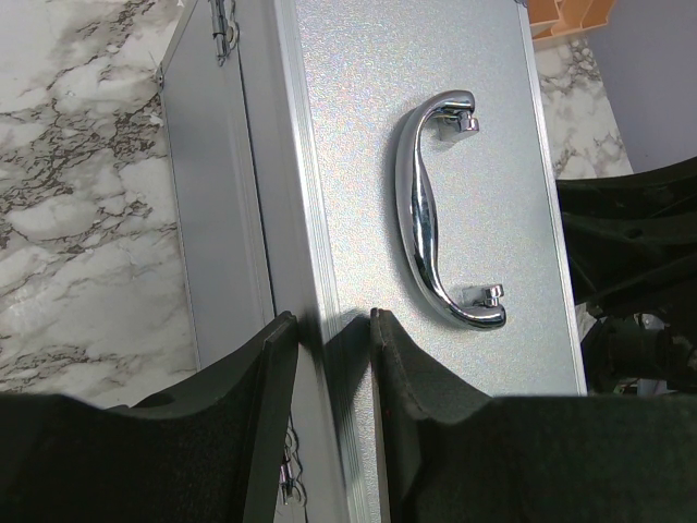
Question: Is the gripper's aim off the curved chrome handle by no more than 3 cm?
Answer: No

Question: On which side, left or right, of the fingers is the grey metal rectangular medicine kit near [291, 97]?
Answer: Left

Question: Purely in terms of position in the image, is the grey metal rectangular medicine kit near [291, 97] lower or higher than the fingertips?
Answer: Higher

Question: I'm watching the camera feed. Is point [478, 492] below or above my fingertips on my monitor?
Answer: Below

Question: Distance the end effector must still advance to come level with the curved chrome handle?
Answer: 1.4 cm

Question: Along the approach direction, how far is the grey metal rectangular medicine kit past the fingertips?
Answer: 5.0 cm

